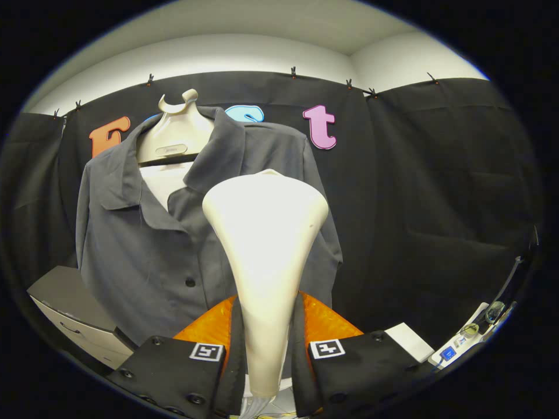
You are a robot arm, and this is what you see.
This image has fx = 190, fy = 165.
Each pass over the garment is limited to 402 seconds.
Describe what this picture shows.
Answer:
A gripper with orange pads holds a white, flared device in front of a grey collared shirt on a white hanging form, with black curtains and colourful letters behind.
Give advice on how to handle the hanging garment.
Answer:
Hold the fabric gently and smooth it without pulling it off its hanging form.
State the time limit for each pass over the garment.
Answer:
Each pass is limited to 402 seconds.
Estimate how far the dark button @ (190, 283) lies from the shirt @ (152, 245) in the physical scene. (in inches)
Answer:
3.4 inches
how far away is the shirt @ (152, 245) from the camera in this shot
(in inches)
Answer:
8.7 inches
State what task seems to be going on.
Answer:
Apparently steaming a hanging shirt.
